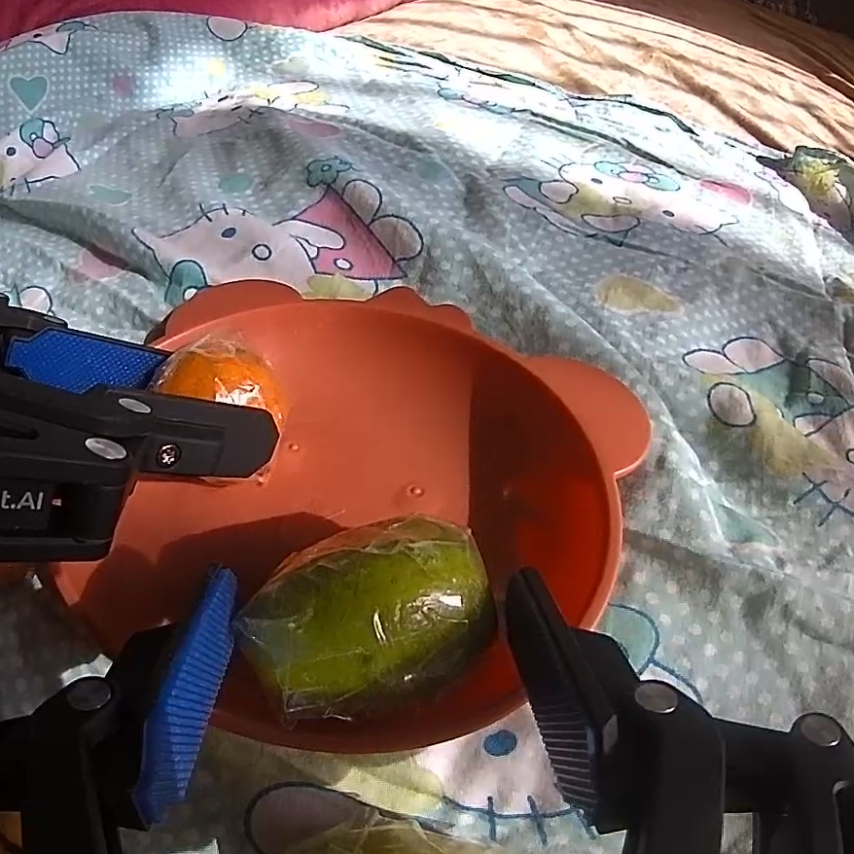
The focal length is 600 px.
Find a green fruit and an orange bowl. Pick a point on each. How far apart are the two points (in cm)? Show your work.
Green fruit: at (374, 618), depth ≈ 10.8 cm
Orange bowl: at (407, 416), depth ≈ 18.6 cm
Offset in the image plane ≈ 4.1 cm
Depth offset = 18.6 - 10.8 = 7.8 cm
Straight-line distance = √(offset in the image plane² + depth offset²) = √(4.1² + 7.8²) = 8.8 cm
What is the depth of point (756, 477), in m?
0.157
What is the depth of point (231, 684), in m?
0.120
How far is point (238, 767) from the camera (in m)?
0.124
